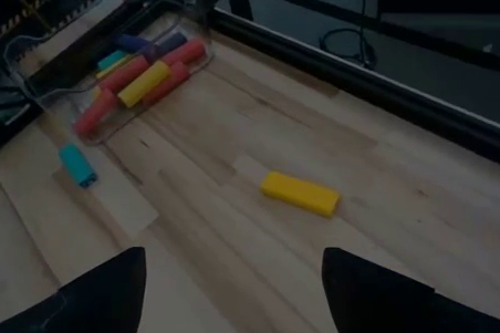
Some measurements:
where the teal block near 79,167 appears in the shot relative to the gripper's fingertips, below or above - Above
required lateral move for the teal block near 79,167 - Left
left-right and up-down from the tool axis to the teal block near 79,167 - 17.2 cm left, 6.8 cm down
